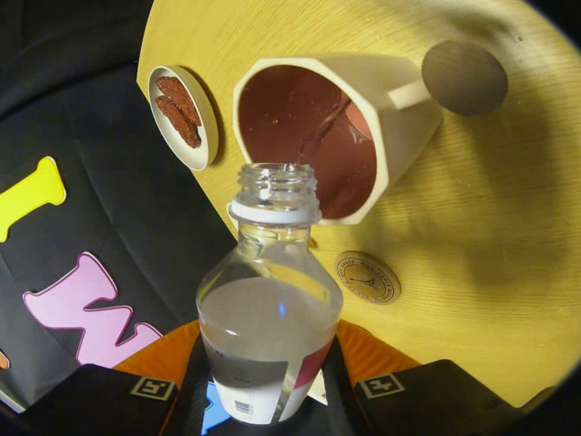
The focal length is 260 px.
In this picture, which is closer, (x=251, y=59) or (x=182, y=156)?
(x=251, y=59)

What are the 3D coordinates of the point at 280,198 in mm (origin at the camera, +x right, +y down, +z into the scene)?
(-3, -7, 84)

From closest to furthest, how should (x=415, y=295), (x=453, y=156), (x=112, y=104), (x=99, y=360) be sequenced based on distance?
(x=453, y=156)
(x=415, y=295)
(x=99, y=360)
(x=112, y=104)

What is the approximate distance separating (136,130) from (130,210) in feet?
0.937

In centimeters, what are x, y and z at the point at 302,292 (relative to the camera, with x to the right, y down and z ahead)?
(0.5, 3.0, 8.6)

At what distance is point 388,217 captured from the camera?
245 millimetres

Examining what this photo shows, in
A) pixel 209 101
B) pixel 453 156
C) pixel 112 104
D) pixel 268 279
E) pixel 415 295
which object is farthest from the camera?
pixel 112 104

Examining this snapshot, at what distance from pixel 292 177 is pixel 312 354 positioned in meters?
0.075

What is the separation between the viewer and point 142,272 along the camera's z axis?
55.7cm

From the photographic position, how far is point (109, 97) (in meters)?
0.588

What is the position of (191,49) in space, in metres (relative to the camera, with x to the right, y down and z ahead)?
(-0.138, -0.283, 0.273)

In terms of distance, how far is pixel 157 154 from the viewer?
25.07 inches

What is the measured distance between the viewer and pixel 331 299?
0.092 meters

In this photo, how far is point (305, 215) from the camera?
8.6cm

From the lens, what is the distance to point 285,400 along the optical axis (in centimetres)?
9.4

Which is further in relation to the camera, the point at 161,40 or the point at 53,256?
the point at 53,256

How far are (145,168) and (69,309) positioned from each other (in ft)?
1.651

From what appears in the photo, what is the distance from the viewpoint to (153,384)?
2.31 inches

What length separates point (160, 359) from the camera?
8.0cm

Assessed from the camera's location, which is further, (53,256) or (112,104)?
(112,104)

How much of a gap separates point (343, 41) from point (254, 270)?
0.673 feet

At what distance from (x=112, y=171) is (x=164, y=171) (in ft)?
0.508

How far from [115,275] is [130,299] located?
3.22 inches
